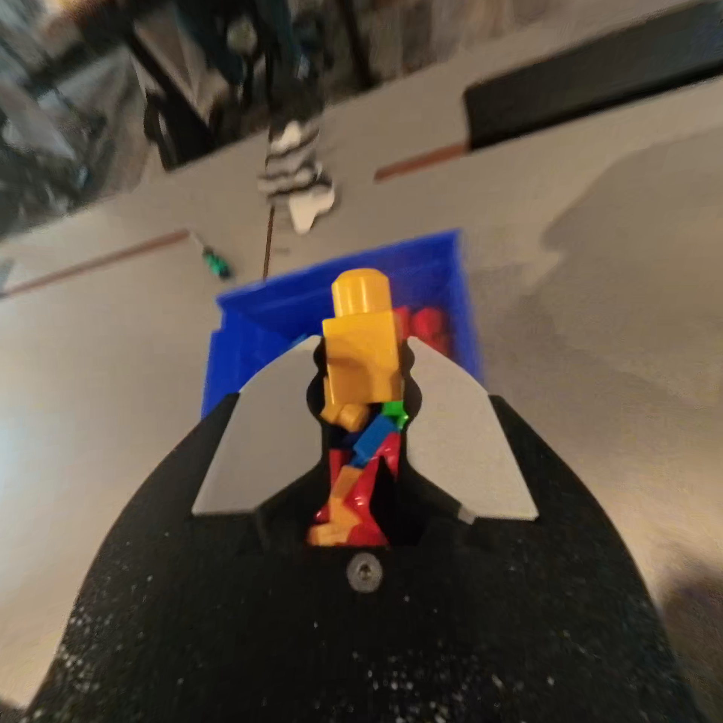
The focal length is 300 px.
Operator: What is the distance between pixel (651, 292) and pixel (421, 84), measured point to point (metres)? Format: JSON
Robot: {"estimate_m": 0.400}
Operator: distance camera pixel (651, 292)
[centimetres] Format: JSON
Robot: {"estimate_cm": 25.2}
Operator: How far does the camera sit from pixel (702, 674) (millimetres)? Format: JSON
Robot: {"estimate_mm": 181}
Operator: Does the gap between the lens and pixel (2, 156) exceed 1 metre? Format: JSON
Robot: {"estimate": true}
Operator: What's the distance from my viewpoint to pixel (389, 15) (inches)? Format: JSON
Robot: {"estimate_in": 66.4}
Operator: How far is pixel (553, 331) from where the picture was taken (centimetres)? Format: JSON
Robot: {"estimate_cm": 26.9}
